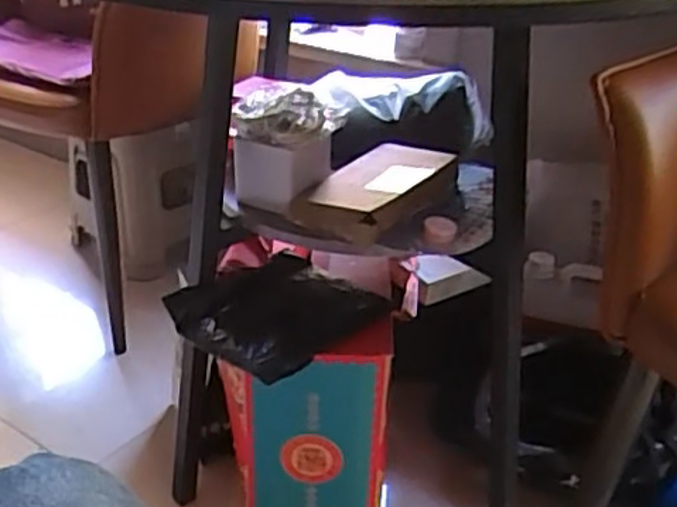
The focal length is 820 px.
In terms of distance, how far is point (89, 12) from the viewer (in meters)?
1.320

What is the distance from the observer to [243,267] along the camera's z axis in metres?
1.071

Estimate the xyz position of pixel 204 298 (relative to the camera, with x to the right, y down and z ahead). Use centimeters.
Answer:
(-15.2, 5.1, 91.9)

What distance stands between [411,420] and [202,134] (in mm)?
627

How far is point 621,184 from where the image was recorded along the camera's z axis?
0.732 m

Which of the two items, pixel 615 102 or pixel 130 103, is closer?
pixel 615 102

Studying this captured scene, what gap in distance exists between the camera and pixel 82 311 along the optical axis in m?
2.524

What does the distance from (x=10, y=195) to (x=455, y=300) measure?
44.11 inches

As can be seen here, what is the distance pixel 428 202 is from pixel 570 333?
0.360 meters

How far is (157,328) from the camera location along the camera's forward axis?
156.4 centimetres

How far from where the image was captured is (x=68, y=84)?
1.198 meters

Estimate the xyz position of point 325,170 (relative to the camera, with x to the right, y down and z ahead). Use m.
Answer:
(-0.015, -0.093, 0.934)

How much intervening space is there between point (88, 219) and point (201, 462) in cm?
71.9

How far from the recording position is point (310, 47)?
1405 millimetres

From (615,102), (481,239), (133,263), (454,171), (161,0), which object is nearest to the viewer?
(161,0)

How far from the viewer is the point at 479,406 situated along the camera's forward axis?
1.101 meters

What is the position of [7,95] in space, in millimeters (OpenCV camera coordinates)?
(-504, -241, 1237)

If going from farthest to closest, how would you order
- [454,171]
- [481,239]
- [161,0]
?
[454,171] → [481,239] → [161,0]

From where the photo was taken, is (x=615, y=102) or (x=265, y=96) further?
(x=265, y=96)

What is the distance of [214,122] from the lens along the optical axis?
1.440 metres

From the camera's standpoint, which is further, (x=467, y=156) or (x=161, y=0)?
(x=467, y=156)

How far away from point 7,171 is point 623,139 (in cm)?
161.5

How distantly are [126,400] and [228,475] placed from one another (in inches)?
24.79
